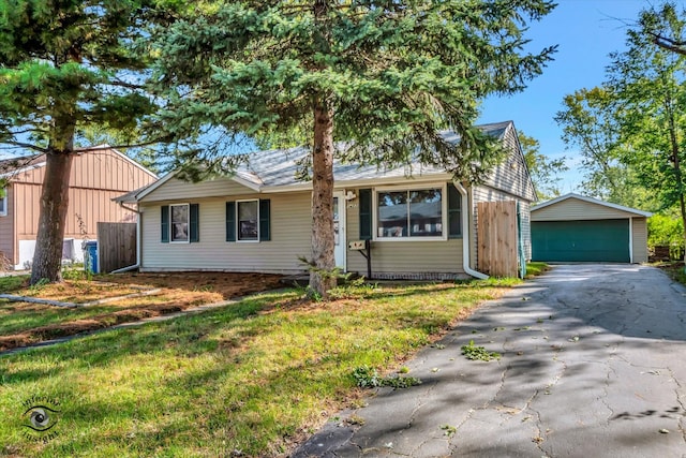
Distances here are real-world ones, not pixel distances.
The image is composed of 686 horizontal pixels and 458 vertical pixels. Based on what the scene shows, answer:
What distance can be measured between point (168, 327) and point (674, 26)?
548 inches

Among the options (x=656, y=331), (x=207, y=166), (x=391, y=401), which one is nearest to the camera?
(x=391, y=401)

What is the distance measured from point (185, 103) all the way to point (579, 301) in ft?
21.6

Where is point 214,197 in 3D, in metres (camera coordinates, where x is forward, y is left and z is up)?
(12.62, 3.80, 0.92)

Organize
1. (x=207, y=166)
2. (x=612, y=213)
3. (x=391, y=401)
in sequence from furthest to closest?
(x=612, y=213), (x=207, y=166), (x=391, y=401)

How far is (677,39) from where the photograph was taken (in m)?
11.3

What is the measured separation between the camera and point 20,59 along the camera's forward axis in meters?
7.61

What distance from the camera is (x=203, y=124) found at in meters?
5.35

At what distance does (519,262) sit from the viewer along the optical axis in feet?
32.7

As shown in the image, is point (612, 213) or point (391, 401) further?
point (612, 213)

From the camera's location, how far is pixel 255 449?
8.30 ft

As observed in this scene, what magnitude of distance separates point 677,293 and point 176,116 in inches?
341

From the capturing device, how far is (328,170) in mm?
6797

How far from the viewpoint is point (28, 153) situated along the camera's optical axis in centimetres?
1123

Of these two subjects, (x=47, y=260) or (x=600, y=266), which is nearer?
(x=47, y=260)

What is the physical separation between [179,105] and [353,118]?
7.52 ft

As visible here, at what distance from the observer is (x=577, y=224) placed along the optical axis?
60.8ft

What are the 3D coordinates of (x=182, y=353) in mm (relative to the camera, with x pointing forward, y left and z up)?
(4422, 1667, -1293)

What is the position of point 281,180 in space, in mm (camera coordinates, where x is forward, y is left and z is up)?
(11555, 1675, 1311)

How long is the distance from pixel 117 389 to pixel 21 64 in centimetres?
590

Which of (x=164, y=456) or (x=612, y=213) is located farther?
(x=612, y=213)

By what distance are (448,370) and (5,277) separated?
48.2 feet

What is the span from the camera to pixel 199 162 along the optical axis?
7023 mm
